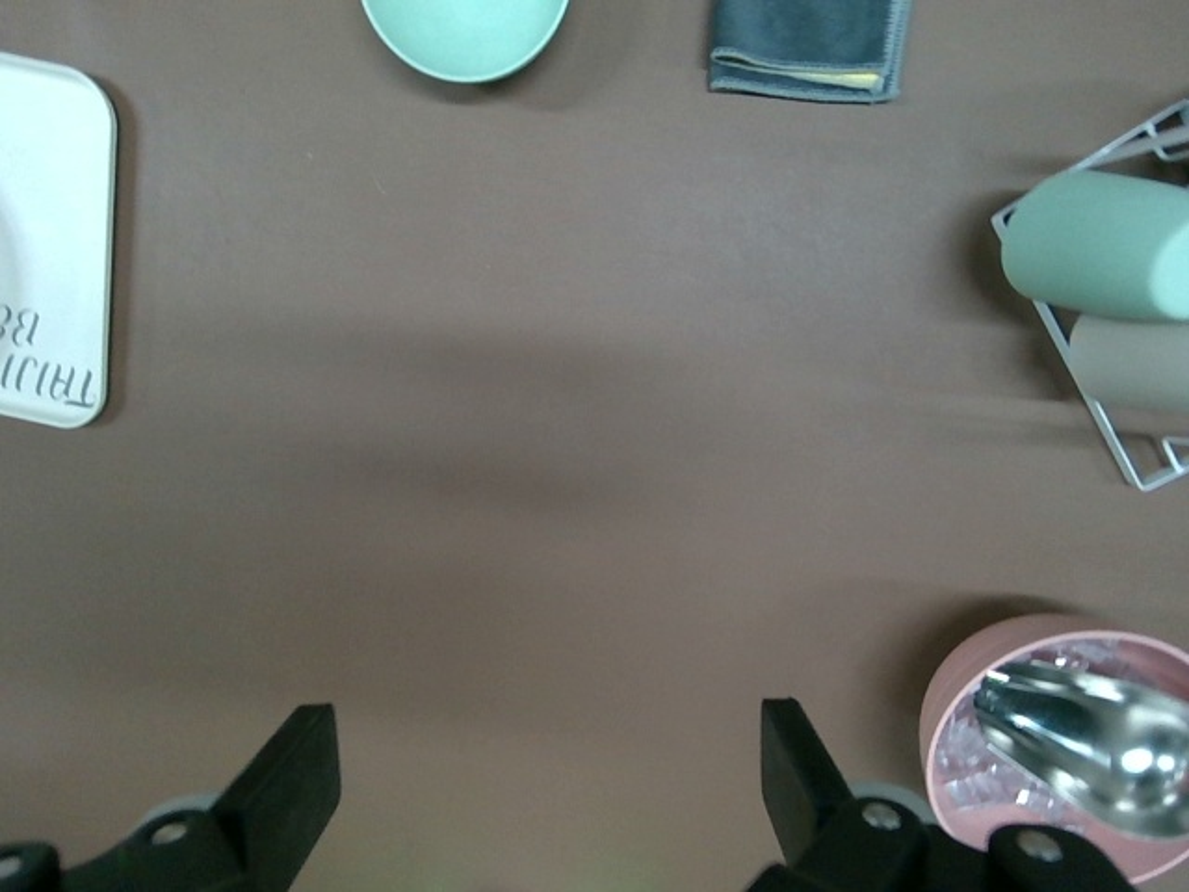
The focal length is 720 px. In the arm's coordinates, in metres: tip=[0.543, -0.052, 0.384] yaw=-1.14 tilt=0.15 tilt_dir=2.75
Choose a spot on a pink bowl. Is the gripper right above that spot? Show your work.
Pink bowl: at (1009, 640)
Going straight down, the gripper lands at: (633, 419)
Offset right in the picture ~ 0.257 m
Offset up in the picture ~ -0.139 m
Picture right, in the arm's axes = (cos(yaw), sin(yaw)) = (cos(-1.14), sin(-1.14)) = (0.418, -0.909)
Picture up, in the arm's axes = (-sin(yaw), cos(yaw)) = (0.909, 0.418)
Move = offset right * picture right + offset up * picture up = 0.257 * (0.418, -0.909) + (-0.139) * (0.909, 0.418) = (-0.019, -0.292) m
Goal = tip + move = (0.543, -0.052) + (-0.019, -0.292) = (0.524, -0.344) m
Length of the move = sqrt((-0.019)**2 + (-0.292)**2) = 0.293 m
Lined up (within 0.02 m)? 0.293 >= 0.02, so no
